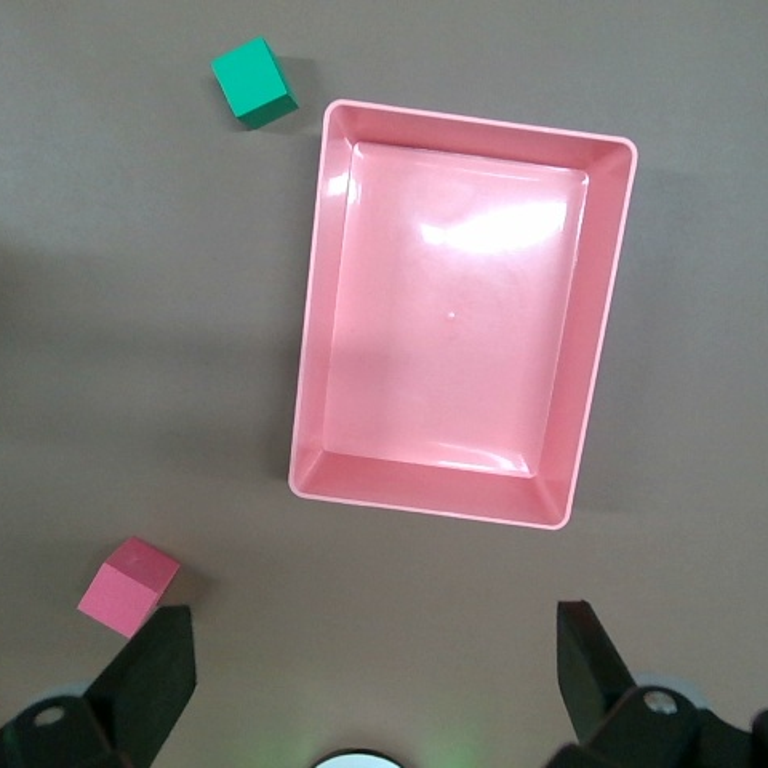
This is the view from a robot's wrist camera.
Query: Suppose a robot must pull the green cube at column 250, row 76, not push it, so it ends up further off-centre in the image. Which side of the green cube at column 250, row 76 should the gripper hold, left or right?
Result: left
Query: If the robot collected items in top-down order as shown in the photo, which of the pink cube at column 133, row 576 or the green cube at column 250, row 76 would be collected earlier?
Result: the green cube
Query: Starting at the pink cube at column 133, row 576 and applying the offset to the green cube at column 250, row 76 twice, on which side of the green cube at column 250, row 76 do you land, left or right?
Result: right
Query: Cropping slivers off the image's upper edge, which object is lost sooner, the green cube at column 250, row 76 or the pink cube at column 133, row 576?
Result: the green cube
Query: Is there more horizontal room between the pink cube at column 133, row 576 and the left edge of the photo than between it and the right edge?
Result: no
